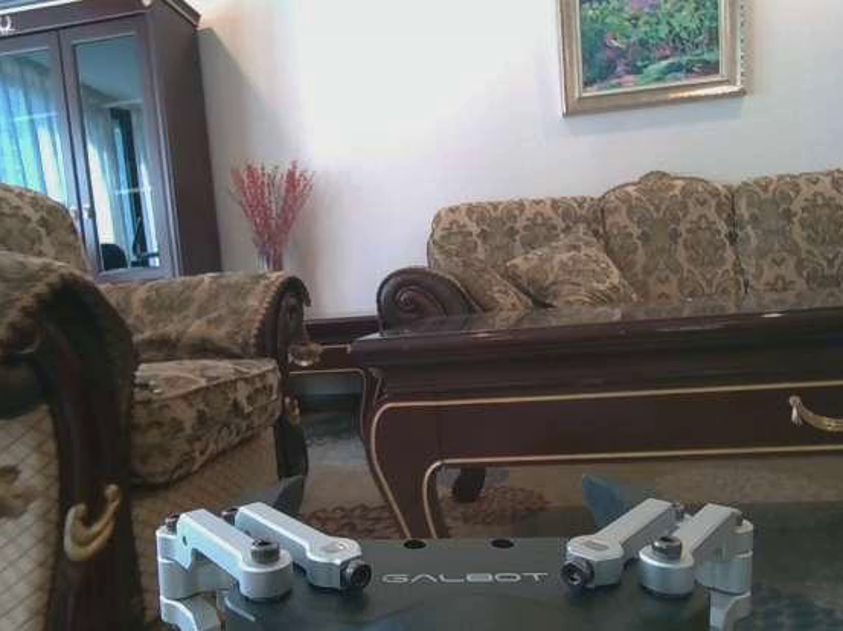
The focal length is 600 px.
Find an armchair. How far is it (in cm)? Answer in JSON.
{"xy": [92, 410], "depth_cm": 89.8}
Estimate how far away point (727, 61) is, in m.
2.654
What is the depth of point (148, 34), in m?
2.659
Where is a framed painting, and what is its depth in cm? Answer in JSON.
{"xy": [647, 40], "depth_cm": 270.1}
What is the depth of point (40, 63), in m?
2.780
